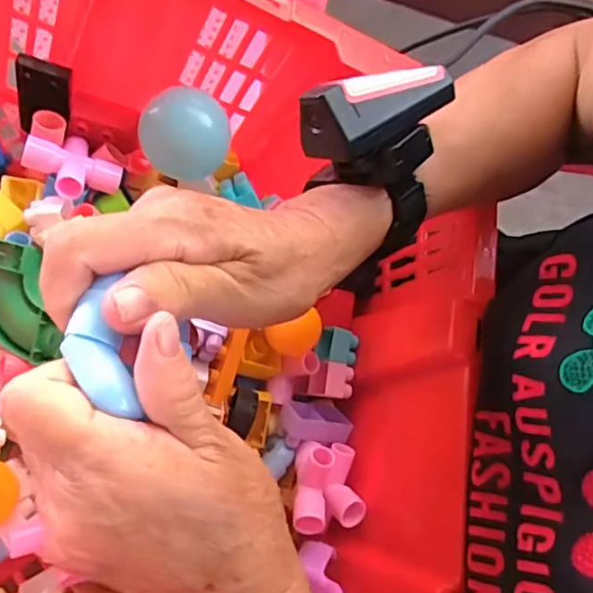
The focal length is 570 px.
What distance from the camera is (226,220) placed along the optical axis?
214 millimetres

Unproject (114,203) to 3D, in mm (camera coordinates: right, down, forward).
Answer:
(-118, -60, 372)

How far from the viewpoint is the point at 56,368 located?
19.0 cm

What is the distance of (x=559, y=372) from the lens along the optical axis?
0.797ft

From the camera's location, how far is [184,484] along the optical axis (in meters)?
0.184

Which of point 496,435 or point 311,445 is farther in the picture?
point 311,445

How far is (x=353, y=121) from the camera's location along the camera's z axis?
0.240 metres

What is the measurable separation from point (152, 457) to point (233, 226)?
0.284ft

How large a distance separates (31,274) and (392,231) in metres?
0.203

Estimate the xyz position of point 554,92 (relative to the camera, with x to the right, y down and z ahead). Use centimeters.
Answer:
(13.4, -10.6, 29.8)

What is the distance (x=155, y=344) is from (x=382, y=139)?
0.133m

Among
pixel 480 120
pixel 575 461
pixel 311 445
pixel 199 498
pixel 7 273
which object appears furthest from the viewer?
pixel 311 445

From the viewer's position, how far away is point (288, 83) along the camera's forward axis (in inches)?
14.26

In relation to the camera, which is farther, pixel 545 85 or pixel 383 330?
pixel 383 330

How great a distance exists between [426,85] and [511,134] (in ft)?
0.235

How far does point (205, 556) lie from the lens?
0.191 meters

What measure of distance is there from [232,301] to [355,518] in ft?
0.664

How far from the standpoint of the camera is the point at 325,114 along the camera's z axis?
0.239m

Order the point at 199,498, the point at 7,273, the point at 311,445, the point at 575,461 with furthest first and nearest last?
the point at 311,445
the point at 7,273
the point at 575,461
the point at 199,498

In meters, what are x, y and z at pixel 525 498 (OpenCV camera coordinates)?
(0.103, 0.092, 0.260)

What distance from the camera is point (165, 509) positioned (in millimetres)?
181

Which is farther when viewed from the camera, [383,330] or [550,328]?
[383,330]

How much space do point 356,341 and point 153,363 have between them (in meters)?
0.231
